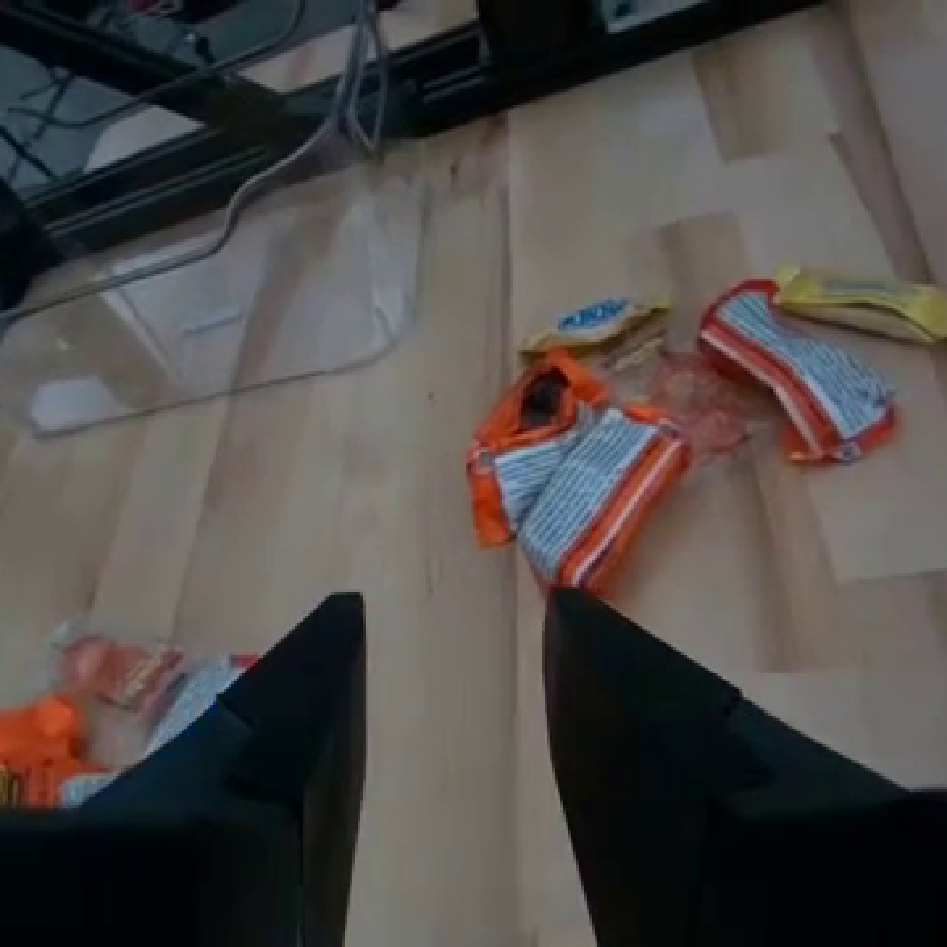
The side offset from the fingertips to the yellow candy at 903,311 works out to 16.6cm to the right.
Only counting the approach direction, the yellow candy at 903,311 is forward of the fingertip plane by 17.7cm.
